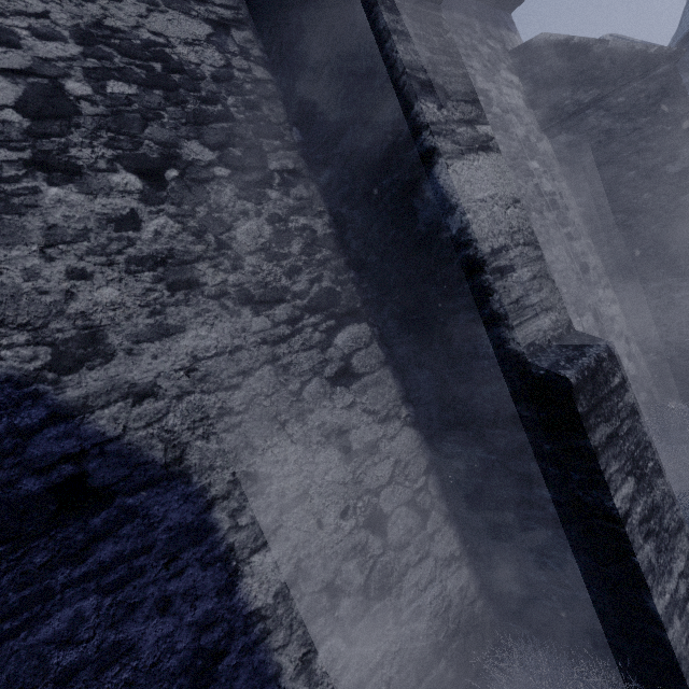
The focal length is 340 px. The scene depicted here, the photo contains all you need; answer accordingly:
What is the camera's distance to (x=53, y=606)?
5.10 feet

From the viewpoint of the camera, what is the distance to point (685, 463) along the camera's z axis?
3621mm

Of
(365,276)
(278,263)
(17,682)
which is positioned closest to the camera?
(17,682)

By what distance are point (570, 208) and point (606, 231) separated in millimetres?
651

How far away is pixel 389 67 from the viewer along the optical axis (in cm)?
203

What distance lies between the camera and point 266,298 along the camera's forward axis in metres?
2.39

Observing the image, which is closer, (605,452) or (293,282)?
(605,452)

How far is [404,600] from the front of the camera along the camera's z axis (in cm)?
239

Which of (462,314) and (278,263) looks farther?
(278,263)

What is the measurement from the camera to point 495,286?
75.3 inches

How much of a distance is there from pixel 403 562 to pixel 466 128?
2.92 meters

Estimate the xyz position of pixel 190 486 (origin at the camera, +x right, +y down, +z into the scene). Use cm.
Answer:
(-86, 79, 192)

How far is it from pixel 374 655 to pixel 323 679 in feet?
1.18

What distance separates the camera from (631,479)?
1875mm

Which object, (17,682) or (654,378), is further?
(654,378)

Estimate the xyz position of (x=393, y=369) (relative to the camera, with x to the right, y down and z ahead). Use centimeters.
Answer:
(40, 21, 279)

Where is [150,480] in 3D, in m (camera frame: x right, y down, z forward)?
(-1.04, 0.73, 1.83)

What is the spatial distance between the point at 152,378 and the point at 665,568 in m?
3.01

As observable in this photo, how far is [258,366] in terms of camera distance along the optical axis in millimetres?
2260

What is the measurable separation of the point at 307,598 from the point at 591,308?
4859 millimetres

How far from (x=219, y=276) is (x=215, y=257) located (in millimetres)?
128

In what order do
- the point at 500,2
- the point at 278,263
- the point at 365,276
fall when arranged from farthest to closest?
the point at 500,2 → the point at 365,276 → the point at 278,263

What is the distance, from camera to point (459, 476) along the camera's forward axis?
262 centimetres
